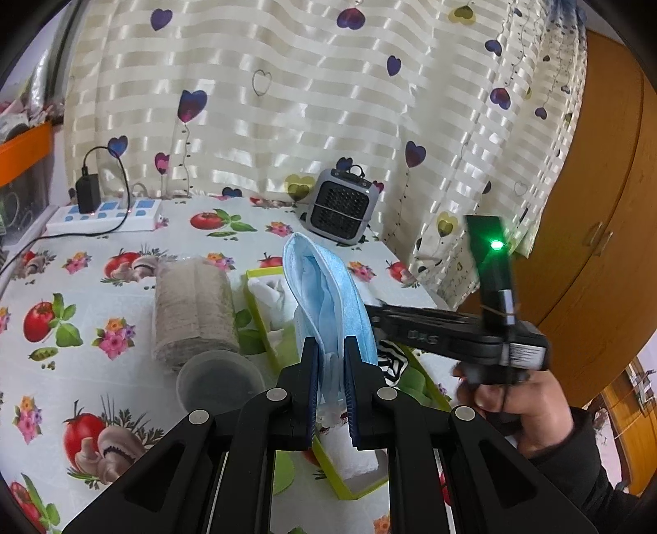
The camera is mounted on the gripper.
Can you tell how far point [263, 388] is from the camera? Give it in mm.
Approximately 177 millimetres
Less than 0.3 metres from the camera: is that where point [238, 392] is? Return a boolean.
True
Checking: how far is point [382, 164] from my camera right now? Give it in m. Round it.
Approximately 0.58 metres
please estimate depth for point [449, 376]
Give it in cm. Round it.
Approximately 31 centimetres
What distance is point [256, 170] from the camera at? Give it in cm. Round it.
Approximately 49 centimetres
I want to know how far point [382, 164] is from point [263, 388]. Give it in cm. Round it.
Approximately 58 centimetres
